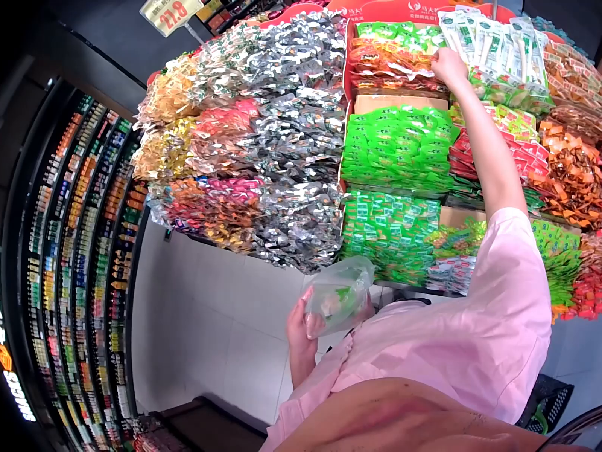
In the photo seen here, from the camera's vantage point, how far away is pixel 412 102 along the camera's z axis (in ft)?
1.734

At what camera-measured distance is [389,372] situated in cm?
16.8

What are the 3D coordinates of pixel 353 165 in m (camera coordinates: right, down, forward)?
(0.135, -0.159, 0.585)

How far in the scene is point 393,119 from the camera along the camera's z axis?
52.8 cm

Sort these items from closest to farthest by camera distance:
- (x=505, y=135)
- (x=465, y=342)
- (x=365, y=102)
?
(x=465, y=342) < (x=505, y=135) < (x=365, y=102)

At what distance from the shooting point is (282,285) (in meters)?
1.868

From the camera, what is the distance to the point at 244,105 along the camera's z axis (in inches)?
29.44

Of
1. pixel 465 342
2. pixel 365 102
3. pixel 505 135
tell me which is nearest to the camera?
pixel 465 342

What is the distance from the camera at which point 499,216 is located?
245 mm

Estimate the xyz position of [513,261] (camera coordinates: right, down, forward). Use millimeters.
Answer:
(244, 41, 181)

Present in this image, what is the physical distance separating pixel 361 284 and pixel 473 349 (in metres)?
0.399

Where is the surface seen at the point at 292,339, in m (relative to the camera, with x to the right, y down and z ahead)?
(-0.022, 0.238, 0.449)

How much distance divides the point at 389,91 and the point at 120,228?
5.265 meters

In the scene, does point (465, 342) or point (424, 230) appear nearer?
point (465, 342)

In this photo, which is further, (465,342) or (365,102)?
(365,102)

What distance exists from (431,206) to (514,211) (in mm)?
391

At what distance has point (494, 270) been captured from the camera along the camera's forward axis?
212 mm

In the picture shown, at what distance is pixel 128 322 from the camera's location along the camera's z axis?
3.923 meters

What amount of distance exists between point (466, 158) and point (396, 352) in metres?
0.511

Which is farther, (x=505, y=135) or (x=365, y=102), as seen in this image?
(x=365, y=102)

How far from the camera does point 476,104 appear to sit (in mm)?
304

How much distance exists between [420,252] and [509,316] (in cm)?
51.1

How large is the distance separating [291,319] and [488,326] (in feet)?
1.282
